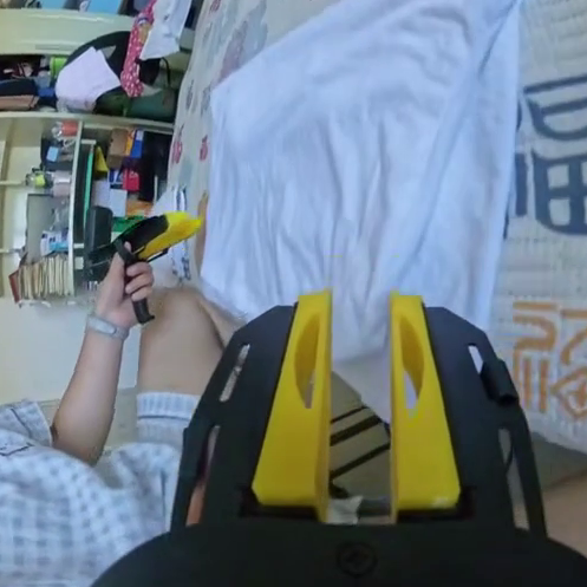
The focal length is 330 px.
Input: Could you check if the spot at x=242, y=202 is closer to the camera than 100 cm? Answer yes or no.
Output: Yes.
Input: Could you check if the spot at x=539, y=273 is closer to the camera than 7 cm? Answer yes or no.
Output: No.
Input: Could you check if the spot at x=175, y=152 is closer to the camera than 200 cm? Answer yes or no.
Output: Yes.
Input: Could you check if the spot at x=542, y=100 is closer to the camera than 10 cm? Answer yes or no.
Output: No.
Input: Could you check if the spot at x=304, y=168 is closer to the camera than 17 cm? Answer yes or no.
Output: No.
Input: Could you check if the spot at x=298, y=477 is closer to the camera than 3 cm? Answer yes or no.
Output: No.
